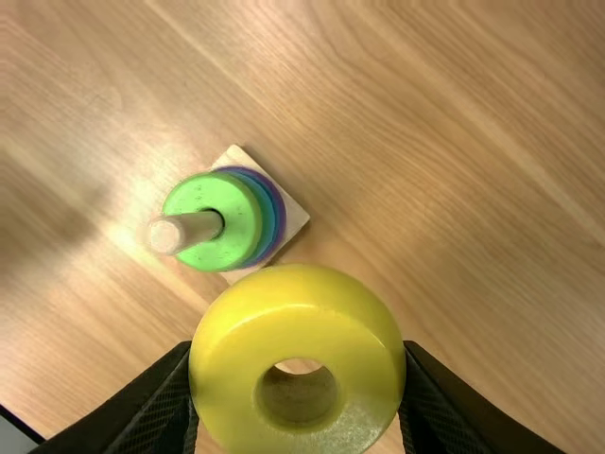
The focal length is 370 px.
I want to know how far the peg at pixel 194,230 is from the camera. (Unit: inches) About 5.5 inches.
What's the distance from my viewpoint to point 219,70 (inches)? About 11.8 inches.
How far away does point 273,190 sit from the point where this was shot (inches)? About 10.5 inches.
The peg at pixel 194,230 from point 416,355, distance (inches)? About 3.6 inches.
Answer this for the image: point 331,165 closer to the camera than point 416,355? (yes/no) No.
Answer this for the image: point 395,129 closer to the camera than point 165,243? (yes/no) No.
